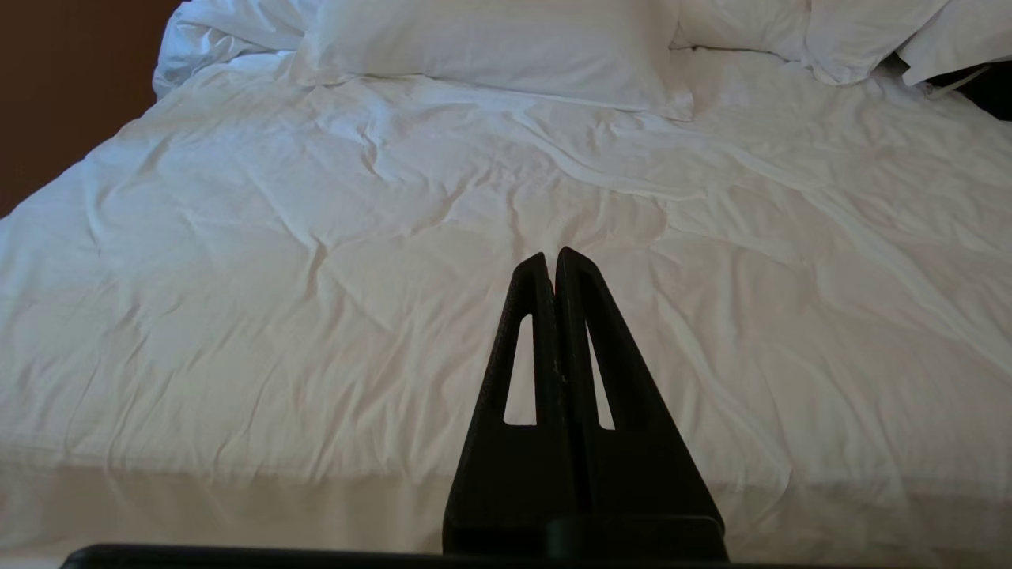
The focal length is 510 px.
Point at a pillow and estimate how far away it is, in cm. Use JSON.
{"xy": [564, 48], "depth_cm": 93.6}
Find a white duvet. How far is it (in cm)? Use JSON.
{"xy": [258, 263], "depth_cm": 63.0}
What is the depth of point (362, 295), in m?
0.582
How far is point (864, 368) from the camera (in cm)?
48.6
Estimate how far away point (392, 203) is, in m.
0.723
